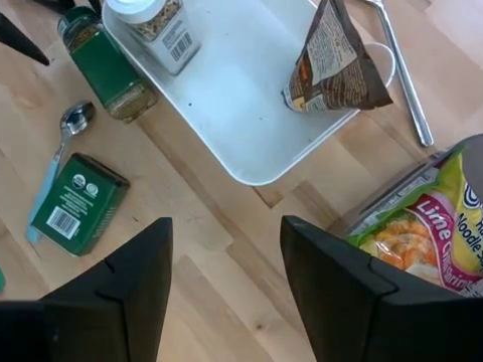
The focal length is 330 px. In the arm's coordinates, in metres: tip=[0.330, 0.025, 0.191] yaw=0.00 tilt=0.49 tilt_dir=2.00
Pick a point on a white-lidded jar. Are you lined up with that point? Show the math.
White-lidded jar: at (156, 19)
Where the gripper would land: (260, 215)
Gap right in the picture ≈ -0.068 m
Gap up in the picture ≈ 0.143 m
Picture right, in the arm's axes = (cos(yaw), sin(yaw)) = (cos(0.00), sin(0.00)) = (1.000, 0.000)
Picture up, in the arm's axes = (-sin(yaw), cos(yaw)) = (0.000, 1.000)
Move = gap right × picture right + gap up × picture up = -0.068 × (1.000, 0.000) + 0.143 × (0.000, 1.000) = (-0.068, 0.143) m
Goal = tip + move = (0.330, 0.025) + (-0.068, 0.143) = (0.262, 0.168) m
Length of the move = √((-0.068)² + 0.143²) = 0.158 m
Lined up (within 0.02 m)? 0.158 ≥ 0.02, so no
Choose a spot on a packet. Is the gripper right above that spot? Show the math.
Packet: at (436, 236)
Where the gripper would land: (260, 215)
Gap right in the picture ≈ 0.113 m
Gap up in the picture ≈ -0.011 m
Picture right, in the arm's axes = (cos(yaw), sin(yaw)) = (cos(0.00), sin(0.00)) = (1.000, 0.000)
Picture up, in the arm's axes = (-sin(yaw), cos(yaw)) = (0.000, 1.000)
Move = gap right × picture right + gap up × picture up = 0.113 × (1.000, 0.000) + (-0.011) × (0.000, 1.000) = (0.113, -0.011) m
Goal = tip + move = (0.330, 0.025) + (0.113, -0.011) = (0.443, 0.014) m
Length of the move = √(0.113² + (-0.011)²) = 0.114 m
Lined up (within 0.02 m)? 0.114 ≥ 0.02, so no
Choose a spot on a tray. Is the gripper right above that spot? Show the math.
Tray: at (259, 136)
Where the gripper would land: (260, 215)
Gap right in the picture ≈ 0.000 m
Gap up in the picture ≈ 0.074 m
Picture right, in the arm's axes = (cos(yaw), sin(yaw)) = (cos(0.00), sin(0.00)) = (1.000, 0.000)
Picture up, in the arm's axes = (-sin(yaw), cos(yaw)) = (0.000, 1.000)
Move = gap right × picture right + gap up × picture up = 0.000 × (1.000, 0.000) + 0.074 × (0.000, 1.000) = (0.000, 0.074) m
Goal = tip + move = (0.330, 0.025) + (0.000, 0.074) = (0.330, 0.099) m
Length of the move = √(0.000² + 0.074²) = 0.074 m
Lined up (within 0.02 m)? 0.074 ≥ 0.02, so no
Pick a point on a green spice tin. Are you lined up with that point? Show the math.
Green spice tin: at (75, 214)
Where the gripper would land: (260, 215)
Gap right in the picture ≈ -0.166 m
Gap up in the picture ≈ 0.001 m
Picture right, in the arm's axes = (cos(yaw), sin(yaw)) = (cos(0.00), sin(0.00)) = (1.000, 0.000)
Picture up, in the arm's axes = (-sin(yaw), cos(yaw)) = (0.000, 1.000)
Move = gap right × picture right + gap up × picture up = -0.166 × (1.000, 0.000) + 0.001 × (0.000, 1.000) = (-0.166, 0.001) m
Goal = tip + move = (0.330, 0.025) + (-0.166, 0.001) = (0.164, 0.026) m
Length of the move = √((-0.166)² + 0.001²) = 0.166 m
Lined up (within 0.02 m)? 0.166 ≥ 0.02, so no
